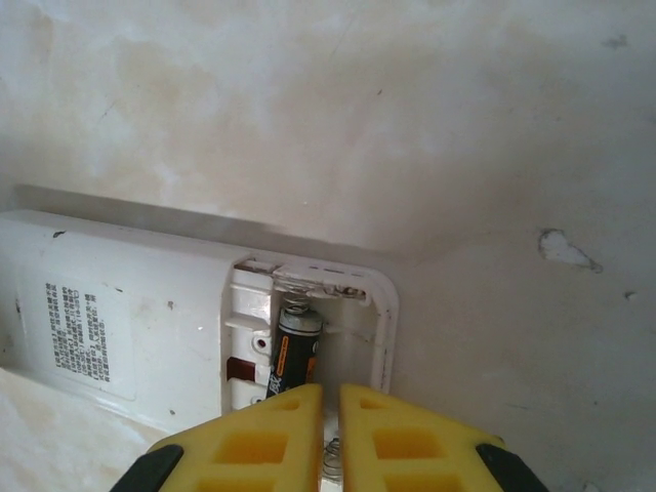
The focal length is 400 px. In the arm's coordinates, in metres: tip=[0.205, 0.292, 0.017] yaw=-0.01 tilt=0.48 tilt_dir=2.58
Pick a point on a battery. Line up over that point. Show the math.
Battery: at (301, 323)
Where the gripper would land: (345, 384)
Offset right in the image ≈ -0.005 m
Offset up in the image ≈ 0.021 m
Image right, in the arm's axes = (cos(yaw), sin(yaw)) = (cos(-0.01), sin(-0.01)) = (1.000, -0.010)
Image up, in the arm's axes = (-sin(yaw), cos(yaw)) = (0.010, 1.000)
Move = offset right × image right + offset up × image up = -0.005 × (1.000, -0.010) + 0.021 × (0.010, 1.000) = (-0.005, 0.021) m
New position = tip + move = (0.205, 0.292) + (-0.005, 0.021) = (0.200, 0.313) m
Distance to move = √((-0.005)² + 0.021²) = 0.022 m
Lined up already (within 0.02 m)? 0.022 ≥ 0.02, so no
